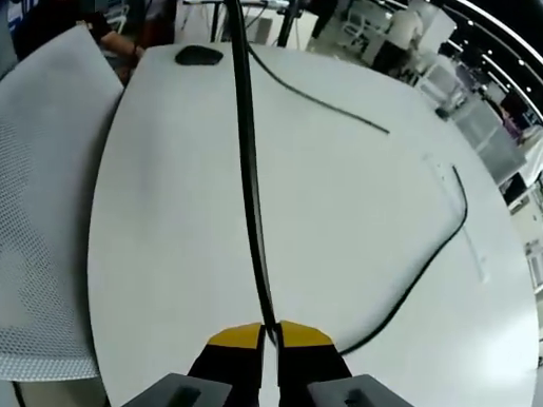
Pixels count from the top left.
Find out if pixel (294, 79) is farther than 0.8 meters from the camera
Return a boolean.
false

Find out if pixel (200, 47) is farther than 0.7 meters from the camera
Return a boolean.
false

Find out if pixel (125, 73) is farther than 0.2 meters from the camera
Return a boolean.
true

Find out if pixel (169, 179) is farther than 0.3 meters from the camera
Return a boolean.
false

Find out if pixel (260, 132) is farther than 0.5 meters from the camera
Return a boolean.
false

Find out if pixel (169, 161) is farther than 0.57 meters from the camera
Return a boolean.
false

